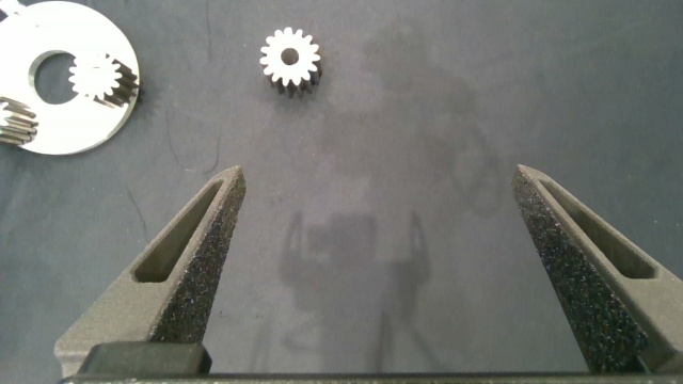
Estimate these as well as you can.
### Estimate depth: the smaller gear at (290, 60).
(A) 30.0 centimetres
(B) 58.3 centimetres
(A) 30.0 centimetres

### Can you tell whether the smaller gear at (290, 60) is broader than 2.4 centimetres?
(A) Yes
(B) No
(A) Yes

